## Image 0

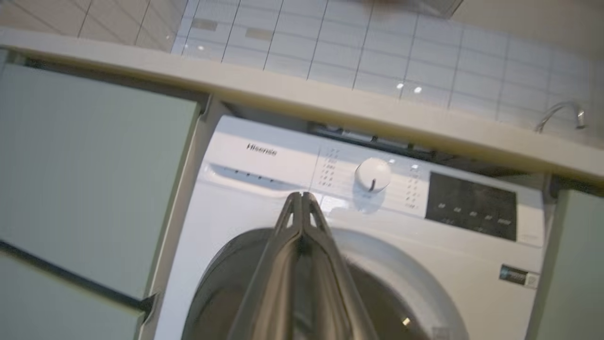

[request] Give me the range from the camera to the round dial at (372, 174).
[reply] Approximately 35.7 centimetres.
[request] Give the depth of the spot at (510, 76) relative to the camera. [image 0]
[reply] Approximately 76.2 centimetres.
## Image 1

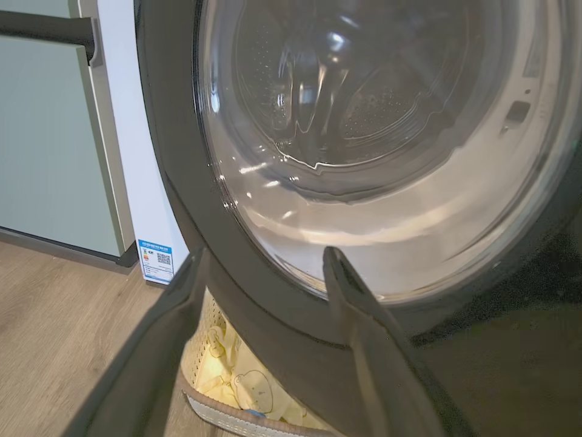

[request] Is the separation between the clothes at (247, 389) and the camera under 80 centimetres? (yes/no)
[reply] Yes.
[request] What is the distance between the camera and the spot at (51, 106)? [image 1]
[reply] Approximately 37.9 centimetres.
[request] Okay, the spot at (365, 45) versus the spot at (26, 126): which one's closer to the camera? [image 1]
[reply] The spot at (365, 45).
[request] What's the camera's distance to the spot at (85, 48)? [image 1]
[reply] Approximately 33.9 centimetres.
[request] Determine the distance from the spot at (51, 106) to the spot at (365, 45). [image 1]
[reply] Approximately 42.3 centimetres.
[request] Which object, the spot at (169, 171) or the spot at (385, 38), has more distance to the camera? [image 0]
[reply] The spot at (385, 38).
